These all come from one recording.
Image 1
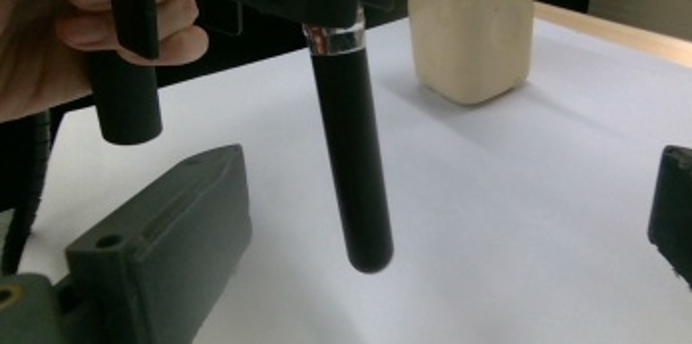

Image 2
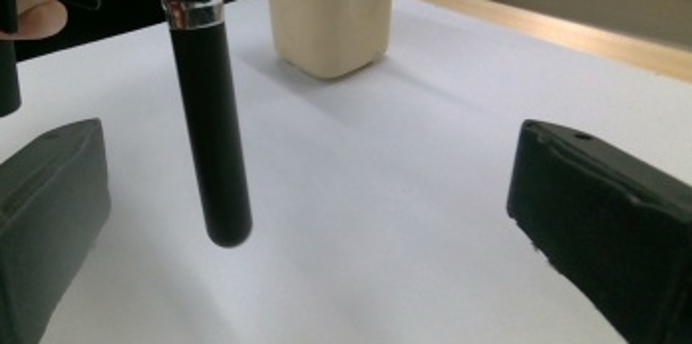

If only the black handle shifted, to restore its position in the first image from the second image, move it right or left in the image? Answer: right
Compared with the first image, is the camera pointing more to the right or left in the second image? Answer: right
